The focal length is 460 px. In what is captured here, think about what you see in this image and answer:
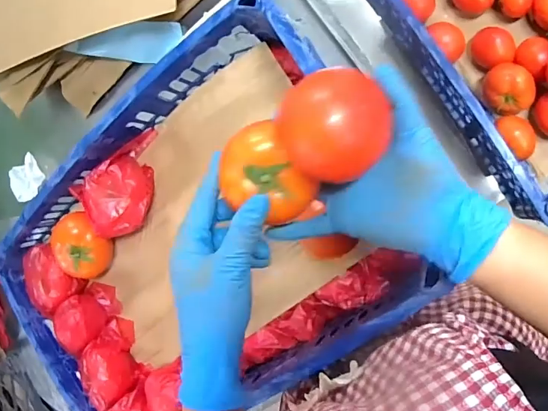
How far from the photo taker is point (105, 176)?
50.4 cm

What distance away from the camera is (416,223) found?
1.003 feet

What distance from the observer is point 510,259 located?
28.6 cm

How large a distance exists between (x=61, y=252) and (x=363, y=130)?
41.6 centimetres

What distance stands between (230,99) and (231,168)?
0.20 metres

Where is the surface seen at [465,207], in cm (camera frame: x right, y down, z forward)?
(12.8, 0.1, 29.1)

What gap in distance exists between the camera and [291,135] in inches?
11.35

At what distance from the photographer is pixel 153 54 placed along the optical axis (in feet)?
2.08

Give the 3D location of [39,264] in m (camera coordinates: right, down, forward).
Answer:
(-0.317, 0.069, 0.551)

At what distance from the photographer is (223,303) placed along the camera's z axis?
302mm

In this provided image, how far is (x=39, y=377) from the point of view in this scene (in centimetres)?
77.4

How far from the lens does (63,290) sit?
56.1 centimetres

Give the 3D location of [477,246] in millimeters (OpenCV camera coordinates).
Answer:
(139, 28, 295)

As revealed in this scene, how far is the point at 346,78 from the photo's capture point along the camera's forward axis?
27.4cm
